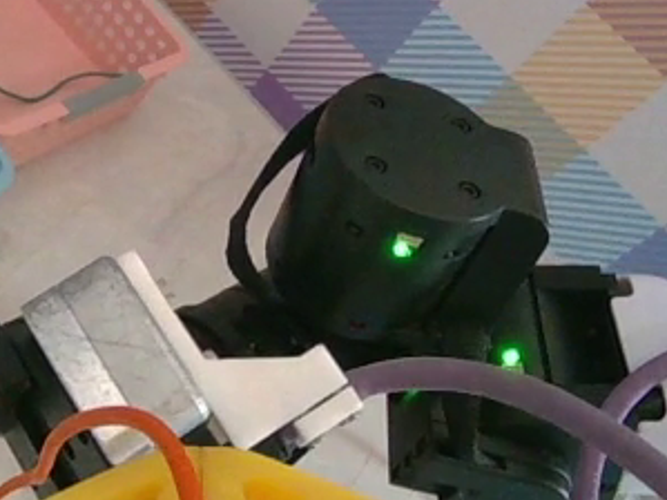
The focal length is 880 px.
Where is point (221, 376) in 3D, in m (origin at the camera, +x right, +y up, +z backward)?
(-0.024, -0.027, -0.189)

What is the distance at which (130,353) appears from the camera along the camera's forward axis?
183 mm

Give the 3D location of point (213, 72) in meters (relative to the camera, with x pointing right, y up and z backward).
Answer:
(-0.113, 0.166, -0.806)

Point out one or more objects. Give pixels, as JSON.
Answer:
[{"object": "red-orange cable", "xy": [190, 485]}, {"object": "black cable", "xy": [30, 99]}]

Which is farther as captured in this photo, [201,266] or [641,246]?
[641,246]

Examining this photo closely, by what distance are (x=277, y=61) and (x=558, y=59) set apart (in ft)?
0.902

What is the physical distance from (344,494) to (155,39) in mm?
637

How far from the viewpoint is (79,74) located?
690 mm

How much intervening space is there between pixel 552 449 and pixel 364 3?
58.9cm

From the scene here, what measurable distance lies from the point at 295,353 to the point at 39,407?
0.079 meters

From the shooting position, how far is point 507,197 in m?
0.251

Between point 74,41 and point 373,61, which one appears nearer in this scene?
point 74,41

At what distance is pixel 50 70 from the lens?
2.216 ft

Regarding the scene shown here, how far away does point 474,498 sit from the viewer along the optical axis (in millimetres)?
301

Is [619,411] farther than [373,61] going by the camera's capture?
No

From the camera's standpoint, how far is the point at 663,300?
0.328 m

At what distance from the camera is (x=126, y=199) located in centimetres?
65.5

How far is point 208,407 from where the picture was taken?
18.4 centimetres
